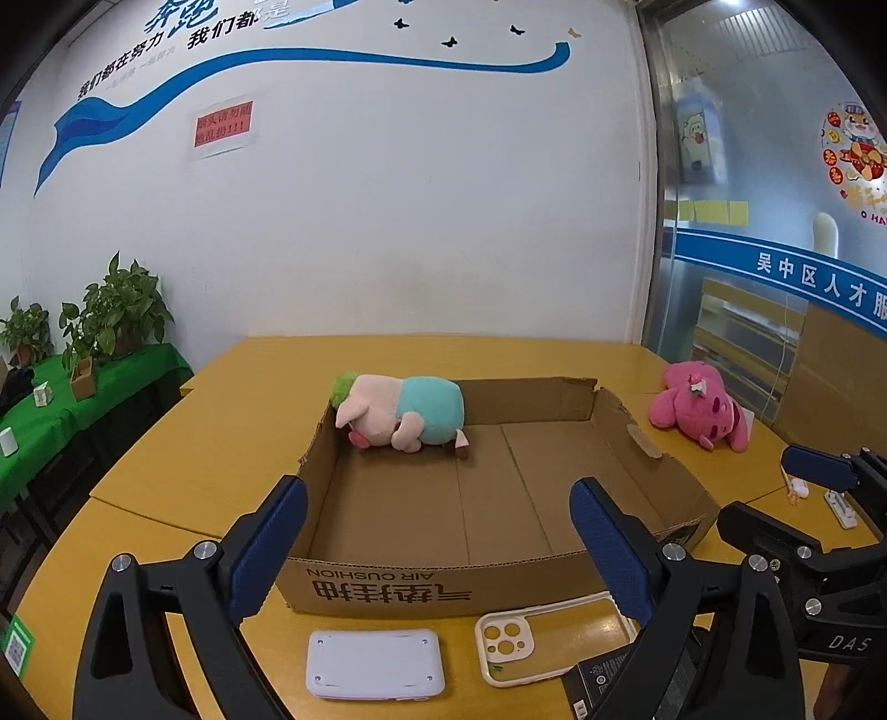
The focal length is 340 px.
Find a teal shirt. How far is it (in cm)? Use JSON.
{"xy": [436, 398], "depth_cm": 44.1}
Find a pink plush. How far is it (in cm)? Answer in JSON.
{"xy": [694, 403], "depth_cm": 48.6}
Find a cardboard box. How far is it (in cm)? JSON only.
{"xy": [429, 533], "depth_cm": 34.4}
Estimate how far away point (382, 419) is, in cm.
42.3
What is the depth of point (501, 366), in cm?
81.8
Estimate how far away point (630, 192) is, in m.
0.858
